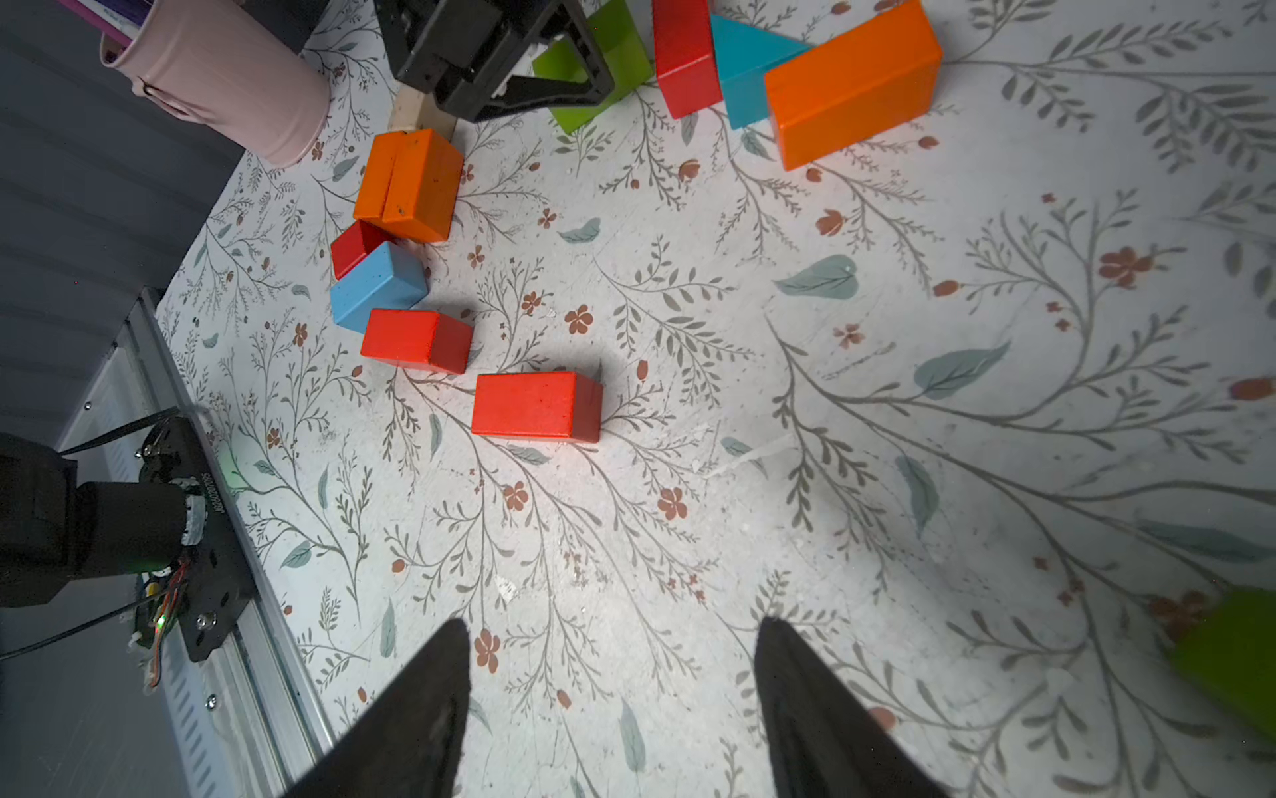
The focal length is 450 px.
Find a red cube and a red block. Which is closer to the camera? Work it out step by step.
Red cube: at (409, 339), depth ≈ 25.7 cm
Red block: at (525, 405), depth ≈ 21.5 cm
Comparison: 21.5 < 25.7
Answer: red block
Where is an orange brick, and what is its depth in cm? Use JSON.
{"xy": [857, 87], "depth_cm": 17.7}
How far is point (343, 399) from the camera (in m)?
0.32
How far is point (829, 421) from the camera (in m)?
0.18
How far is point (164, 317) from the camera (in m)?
0.46
